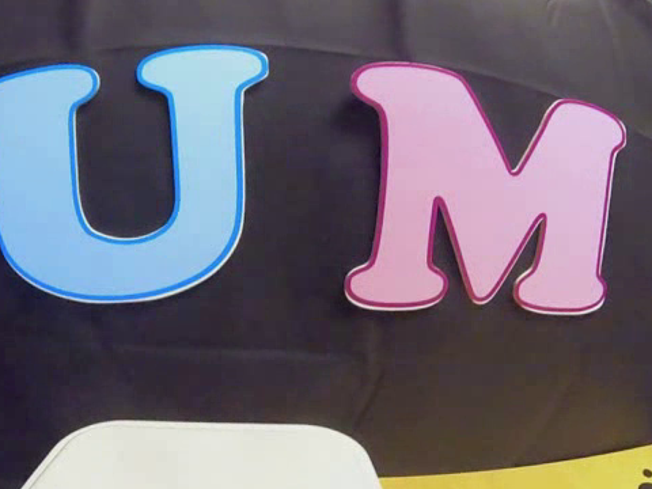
Compare the spot at column 251, row 216 with the spot at column 480, row 425: which one is closer to the camera?
spot at column 251, row 216

I want to know how far the spot at column 68, row 131 is from the camera. Report lengths in mm.
391

At what distance from the camera does the spot at column 110, row 410 appear? Report lengths in mm.
472

what's the real distance the spot at column 480, row 425 to the spot at column 251, row 216
Report lengths in mm.
462

The spot at column 453, row 270 is how far from the camera? Report lengths in mm.
495

